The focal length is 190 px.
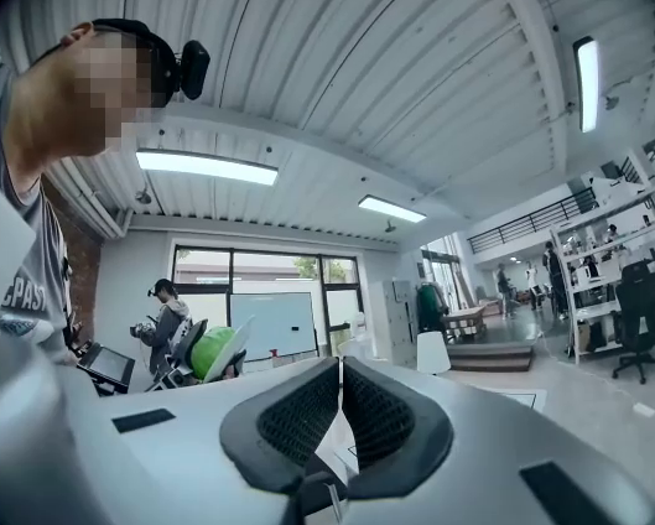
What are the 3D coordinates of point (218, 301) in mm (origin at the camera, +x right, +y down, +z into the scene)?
(-1798, 633, 2833)

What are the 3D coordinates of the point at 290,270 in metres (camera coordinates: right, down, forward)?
(-0.717, 0.154, 3.580)

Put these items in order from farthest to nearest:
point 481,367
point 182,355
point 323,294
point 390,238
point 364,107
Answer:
1. point 390,238
2. point 323,294
3. point 481,367
4. point 364,107
5. point 182,355

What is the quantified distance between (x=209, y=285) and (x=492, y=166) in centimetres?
461.3

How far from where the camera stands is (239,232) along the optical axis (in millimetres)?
2882

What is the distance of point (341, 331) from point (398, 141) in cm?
337.3

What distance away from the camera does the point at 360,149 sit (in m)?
1.770

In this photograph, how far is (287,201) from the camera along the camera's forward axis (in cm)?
255.1

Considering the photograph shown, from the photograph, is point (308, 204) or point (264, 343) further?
point (308, 204)

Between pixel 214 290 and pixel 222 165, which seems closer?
pixel 222 165

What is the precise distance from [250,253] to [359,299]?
2.490 m

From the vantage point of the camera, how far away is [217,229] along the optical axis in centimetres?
271.4

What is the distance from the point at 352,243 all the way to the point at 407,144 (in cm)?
245.4

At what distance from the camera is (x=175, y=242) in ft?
8.373

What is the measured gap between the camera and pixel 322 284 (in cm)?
378.0

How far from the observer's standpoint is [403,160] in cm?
192.9

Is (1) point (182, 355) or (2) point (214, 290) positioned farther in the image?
(2) point (214, 290)

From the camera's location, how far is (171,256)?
8.078 feet

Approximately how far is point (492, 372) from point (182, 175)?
4.987 meters

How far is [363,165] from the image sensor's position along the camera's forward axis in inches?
69.36

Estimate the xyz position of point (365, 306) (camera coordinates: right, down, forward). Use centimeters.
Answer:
(84.4, 97.4, 401.6)

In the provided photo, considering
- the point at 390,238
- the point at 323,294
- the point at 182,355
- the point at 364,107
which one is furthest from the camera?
the point at 390,238

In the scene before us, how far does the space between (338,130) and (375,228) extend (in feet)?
7.918
